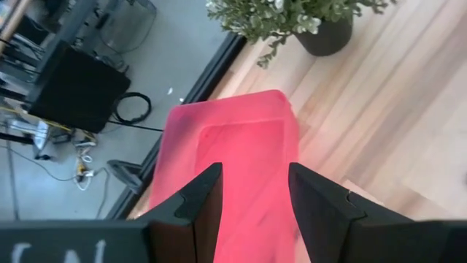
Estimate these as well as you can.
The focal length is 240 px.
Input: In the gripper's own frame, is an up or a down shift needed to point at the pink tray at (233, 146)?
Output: Down
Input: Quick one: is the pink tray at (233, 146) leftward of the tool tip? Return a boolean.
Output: True
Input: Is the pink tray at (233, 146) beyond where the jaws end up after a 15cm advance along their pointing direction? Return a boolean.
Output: True
